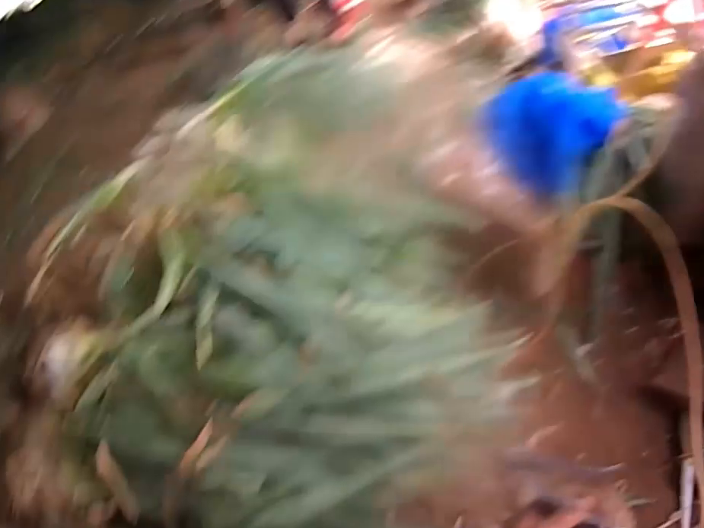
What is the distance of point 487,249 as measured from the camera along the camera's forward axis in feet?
3.217

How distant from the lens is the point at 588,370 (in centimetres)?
95.4

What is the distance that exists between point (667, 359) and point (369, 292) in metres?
0.723

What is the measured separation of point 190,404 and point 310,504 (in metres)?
0.210

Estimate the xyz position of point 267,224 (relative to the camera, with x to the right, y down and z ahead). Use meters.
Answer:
(-0.164, -0.071, 0.890)

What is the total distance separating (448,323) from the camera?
0.724 metres

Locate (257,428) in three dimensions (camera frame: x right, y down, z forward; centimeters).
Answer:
(-13.6, 22.5, 60.5)

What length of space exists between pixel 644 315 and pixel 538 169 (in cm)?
45.0

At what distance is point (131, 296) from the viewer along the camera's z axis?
88.7 cm

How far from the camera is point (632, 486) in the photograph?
2.435 feet

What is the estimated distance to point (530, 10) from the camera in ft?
5.860

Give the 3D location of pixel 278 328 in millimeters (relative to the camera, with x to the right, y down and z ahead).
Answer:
(-111, 98, 693)

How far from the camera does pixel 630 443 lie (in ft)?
2.611

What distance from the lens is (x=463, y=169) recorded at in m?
1.106

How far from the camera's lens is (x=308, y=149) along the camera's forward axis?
1312 mm
